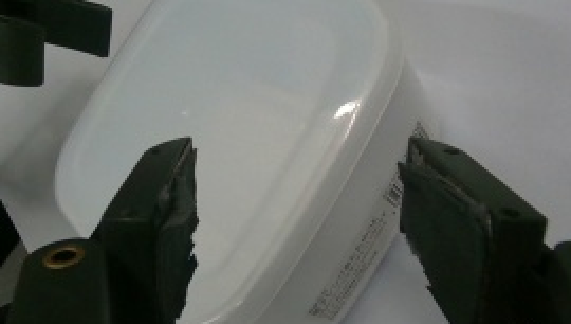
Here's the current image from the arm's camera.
The camera's distance to point (519, 60) comes out to 168 mm.
Of point (457, 98) and point (489, 297), the one farther from the camera is point (457, 98).
Between point (521, 96) and point (345, 242), the distance is 81 mm.
